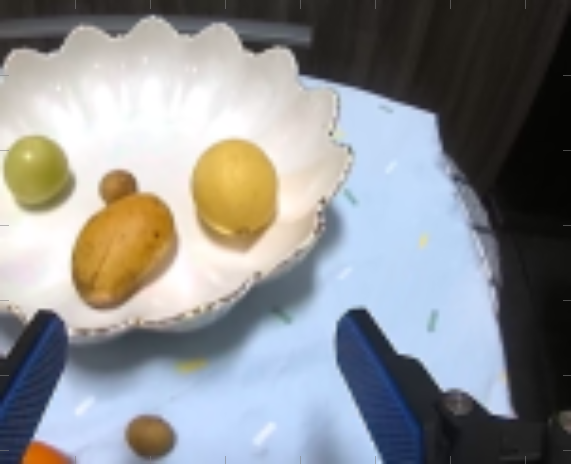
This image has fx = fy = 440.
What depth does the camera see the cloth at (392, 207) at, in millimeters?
315 mm.

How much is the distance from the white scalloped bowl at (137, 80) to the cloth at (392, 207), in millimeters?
232 mm.

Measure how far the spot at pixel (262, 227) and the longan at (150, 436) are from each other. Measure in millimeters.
143 mm.

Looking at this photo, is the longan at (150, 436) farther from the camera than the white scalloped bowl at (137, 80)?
No.

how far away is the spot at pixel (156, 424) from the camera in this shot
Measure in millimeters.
190 mm.

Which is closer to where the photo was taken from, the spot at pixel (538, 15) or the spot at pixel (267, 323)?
The spot at pixel (267, 323).

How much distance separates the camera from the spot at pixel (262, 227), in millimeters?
274 mm.

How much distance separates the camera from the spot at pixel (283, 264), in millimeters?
205 mm.

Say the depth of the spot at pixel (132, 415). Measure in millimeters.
204 mm.

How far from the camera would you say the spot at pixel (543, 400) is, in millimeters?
556 mm.

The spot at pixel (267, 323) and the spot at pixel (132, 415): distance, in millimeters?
91 mm.

